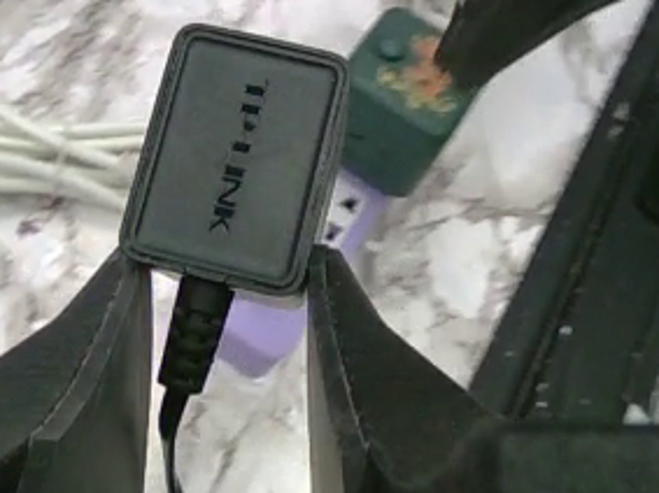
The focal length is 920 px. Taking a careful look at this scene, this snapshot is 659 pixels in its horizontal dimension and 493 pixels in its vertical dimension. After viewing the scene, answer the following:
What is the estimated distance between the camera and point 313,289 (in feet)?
0.41

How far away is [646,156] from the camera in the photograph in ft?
1.80

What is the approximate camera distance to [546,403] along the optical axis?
46.5cm

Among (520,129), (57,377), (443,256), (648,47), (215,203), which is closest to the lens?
(57,377)

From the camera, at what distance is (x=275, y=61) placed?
126mm

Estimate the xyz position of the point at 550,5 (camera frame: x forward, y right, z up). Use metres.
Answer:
(0.165, 0.040, 0.044)

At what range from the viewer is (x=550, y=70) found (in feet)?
1.83

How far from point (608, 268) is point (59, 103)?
0.30 meters

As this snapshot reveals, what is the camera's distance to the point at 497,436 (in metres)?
0.04

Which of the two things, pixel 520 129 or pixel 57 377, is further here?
pixel 520 129

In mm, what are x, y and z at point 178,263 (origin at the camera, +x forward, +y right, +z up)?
(122, -20, -2)

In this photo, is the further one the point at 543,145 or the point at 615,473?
the point at 543,145

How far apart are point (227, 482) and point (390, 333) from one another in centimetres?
30.4

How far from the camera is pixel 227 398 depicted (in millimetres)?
406

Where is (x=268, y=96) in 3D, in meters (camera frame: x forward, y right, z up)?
(0.126, -0.009, 0.021)

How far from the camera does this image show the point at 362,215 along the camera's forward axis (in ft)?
1.42

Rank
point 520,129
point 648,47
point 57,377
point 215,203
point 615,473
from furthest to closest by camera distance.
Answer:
point 648,47
point 520,129
point 215,203
point 57,377
point 615,473

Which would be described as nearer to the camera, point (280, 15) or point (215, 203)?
point (215, 203)

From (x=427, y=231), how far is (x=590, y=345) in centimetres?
10.3

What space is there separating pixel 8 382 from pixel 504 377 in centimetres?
39.3

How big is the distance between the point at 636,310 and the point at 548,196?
0.250 ft

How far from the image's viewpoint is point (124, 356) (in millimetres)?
106

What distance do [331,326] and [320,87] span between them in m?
0.04
